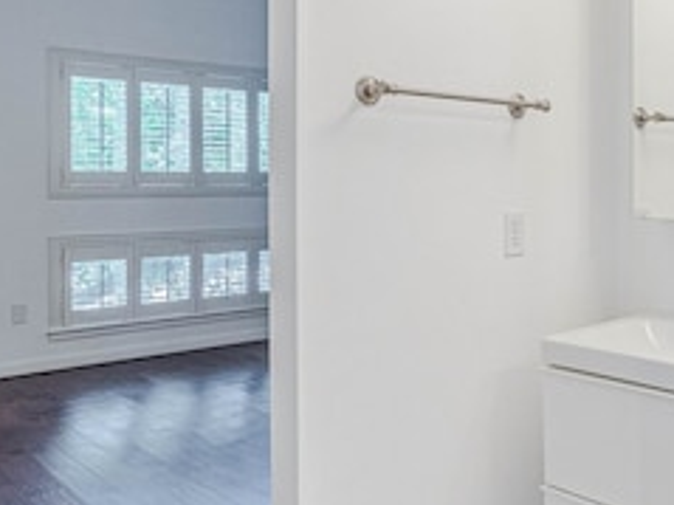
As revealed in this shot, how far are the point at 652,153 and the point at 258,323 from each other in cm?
485

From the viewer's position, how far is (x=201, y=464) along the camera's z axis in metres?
3.91

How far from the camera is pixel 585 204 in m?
2.33

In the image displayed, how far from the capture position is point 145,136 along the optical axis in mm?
6166

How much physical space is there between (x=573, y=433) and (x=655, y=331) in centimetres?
41

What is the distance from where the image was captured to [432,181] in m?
2.03

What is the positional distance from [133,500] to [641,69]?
2.58 meters

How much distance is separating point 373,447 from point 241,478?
1833 mm

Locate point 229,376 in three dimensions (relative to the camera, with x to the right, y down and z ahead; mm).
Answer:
(-597, 759, 5534)

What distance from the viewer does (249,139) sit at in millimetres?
6591

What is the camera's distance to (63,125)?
5.87 metres

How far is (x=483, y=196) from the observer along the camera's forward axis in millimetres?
2116

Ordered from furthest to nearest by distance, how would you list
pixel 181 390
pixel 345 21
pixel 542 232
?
pixel 181 390 > pixel 542 232 > pixel 345 21

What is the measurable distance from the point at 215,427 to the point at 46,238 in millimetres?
2124

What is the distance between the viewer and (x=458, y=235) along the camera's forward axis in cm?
208

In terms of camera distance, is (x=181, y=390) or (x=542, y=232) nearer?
(x=542, y=232)

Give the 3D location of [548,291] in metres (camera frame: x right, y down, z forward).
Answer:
(0.61, 0.12, 2.28)

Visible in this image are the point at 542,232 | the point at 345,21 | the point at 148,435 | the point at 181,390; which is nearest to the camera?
the point at 345,21

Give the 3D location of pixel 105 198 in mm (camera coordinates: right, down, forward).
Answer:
(-1462, -390, 6067)

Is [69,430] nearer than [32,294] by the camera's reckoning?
Yes

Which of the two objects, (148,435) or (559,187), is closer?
(559,187)

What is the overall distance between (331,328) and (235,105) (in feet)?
15.8

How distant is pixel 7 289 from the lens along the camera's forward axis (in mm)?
5823
